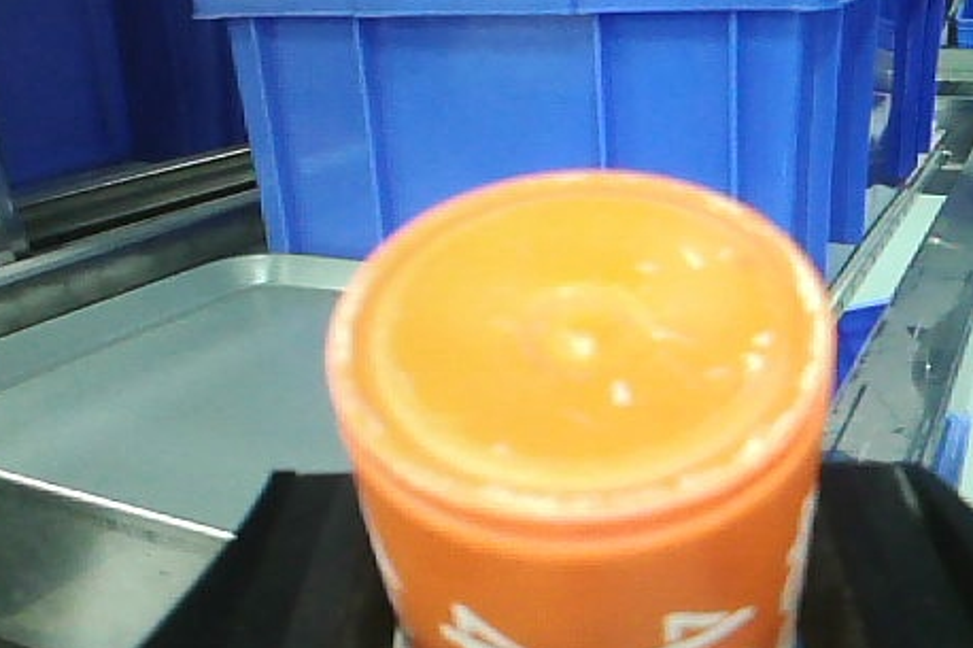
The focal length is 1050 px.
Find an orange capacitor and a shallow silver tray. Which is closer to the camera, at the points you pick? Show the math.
Orange capacitor: at (578, 349), depth: about 9.1 cm
Shallow silver tray: at (117, 391), depth: about 47.7 cm
Comparison: 9.1 < 47.7
Closer: orange capacitor
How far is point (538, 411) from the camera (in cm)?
8.6
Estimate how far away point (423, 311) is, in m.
0.095
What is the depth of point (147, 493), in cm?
38.6
